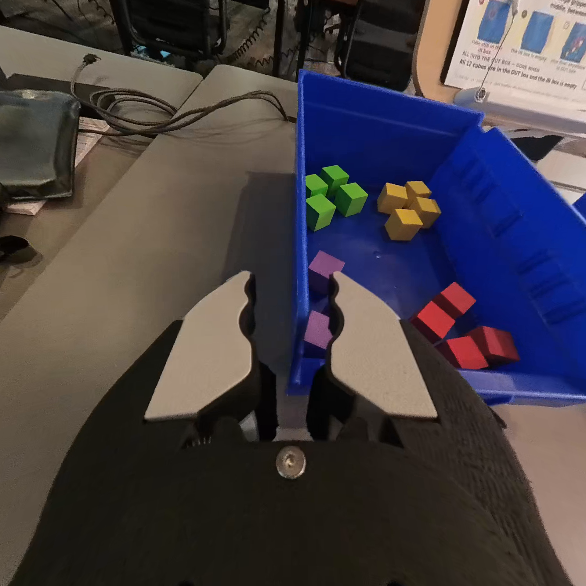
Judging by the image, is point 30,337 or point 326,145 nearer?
point 30,337

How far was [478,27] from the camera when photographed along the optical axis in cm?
26.4

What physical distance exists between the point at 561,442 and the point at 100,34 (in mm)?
3732

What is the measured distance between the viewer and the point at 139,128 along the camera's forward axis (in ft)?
1.195

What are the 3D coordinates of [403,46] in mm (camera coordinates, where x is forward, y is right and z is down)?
(1555, 700, -1559)

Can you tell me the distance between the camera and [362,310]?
0.097 m

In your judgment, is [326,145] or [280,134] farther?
[280,134]

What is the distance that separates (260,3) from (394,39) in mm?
885

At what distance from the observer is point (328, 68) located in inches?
111.62

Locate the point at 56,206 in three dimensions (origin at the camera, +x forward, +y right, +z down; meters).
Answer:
(0.270, -0.260, -0.095)

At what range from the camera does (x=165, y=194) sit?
0.867ft

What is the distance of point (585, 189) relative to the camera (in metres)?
0.468

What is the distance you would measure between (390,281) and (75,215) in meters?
0.345

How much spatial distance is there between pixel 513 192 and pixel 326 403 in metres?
0.278

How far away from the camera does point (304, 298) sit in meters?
0.115

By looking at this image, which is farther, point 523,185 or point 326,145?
point 326,145

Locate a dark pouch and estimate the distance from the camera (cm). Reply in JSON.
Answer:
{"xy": [34, 142], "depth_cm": 28.7}

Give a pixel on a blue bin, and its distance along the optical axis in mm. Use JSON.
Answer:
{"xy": [374, 133], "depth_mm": 289}

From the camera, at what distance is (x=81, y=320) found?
0.590 feet
